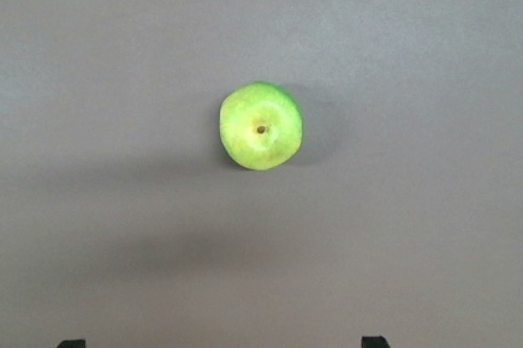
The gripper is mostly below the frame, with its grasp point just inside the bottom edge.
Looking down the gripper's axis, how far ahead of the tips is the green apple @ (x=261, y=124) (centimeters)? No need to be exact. ~25 centimeters
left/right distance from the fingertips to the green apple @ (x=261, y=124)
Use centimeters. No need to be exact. Right by 2 centimeters
